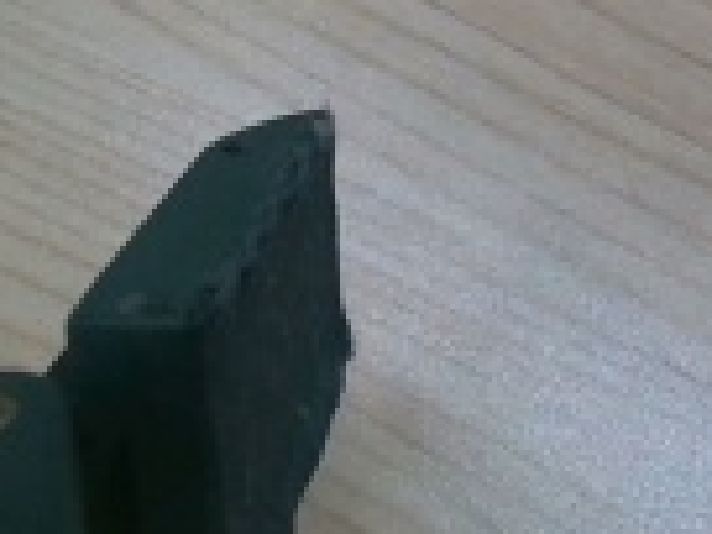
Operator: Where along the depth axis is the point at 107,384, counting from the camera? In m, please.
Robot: 0.07 meters
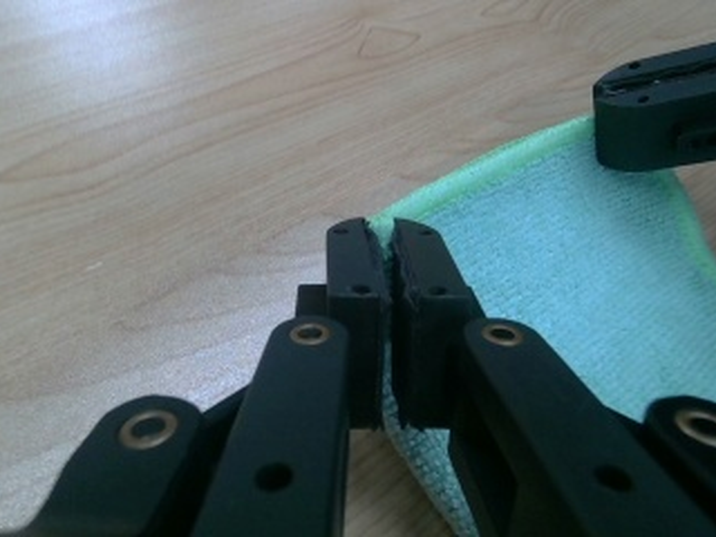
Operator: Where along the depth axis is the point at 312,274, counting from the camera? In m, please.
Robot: 0.13 meters
